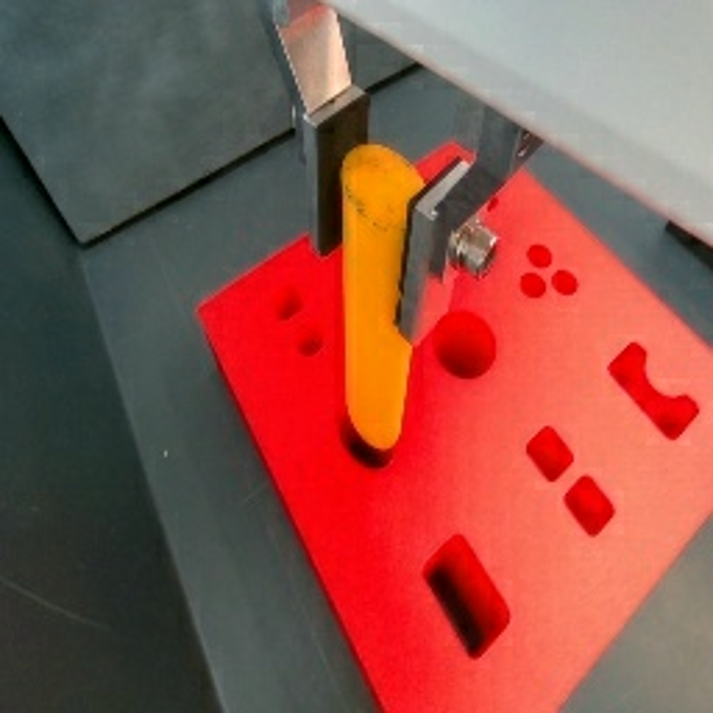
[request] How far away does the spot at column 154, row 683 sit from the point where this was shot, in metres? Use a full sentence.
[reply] The spot at column 154, row 683 lies at roughly 0.189 m from the camera.
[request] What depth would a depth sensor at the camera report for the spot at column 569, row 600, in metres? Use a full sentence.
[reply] The distance from the camera to the spot at column 569, row 600 is 0.190 m.
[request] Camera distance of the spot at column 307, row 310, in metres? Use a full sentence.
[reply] The camera sees the spot at column 307, row 310 at a depth of 0.260 m.
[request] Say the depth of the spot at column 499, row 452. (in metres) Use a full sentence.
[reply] The range from the camera to the spot at column 499, row 452 is 0.219 m.
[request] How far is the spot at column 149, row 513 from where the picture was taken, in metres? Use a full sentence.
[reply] The picture puts the spot at column 149, row 513 at a depth of 0.253 m.
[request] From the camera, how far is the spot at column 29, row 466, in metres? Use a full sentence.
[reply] Relative to the camera, the spot at column 29, row 466 sits at a depth of 0.190 m.
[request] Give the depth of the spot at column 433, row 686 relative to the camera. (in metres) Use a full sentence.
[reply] In camera coordinates, the spot at column 433, row 686 has a depth of 0.178 m.
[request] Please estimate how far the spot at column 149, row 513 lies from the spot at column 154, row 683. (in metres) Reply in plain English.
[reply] Straight-line distance, the spot at column 149, row 513 to the spot at column 154, row 683: 0.081 m.
